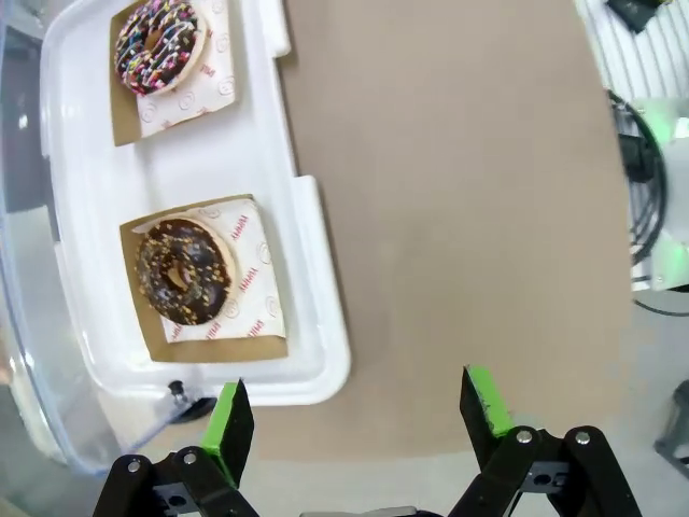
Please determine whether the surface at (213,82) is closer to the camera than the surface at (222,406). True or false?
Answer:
false
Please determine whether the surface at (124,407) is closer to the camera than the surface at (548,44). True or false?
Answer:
false
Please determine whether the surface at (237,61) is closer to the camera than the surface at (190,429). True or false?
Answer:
true
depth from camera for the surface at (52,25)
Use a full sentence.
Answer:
Seen from the camera, the surface at (52,25) lies at a depth of 303 millimeters.
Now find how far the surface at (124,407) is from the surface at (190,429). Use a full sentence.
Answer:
The surface at (124,407) lies at a distance from the surface at (190,429) of about 95 millimeters.
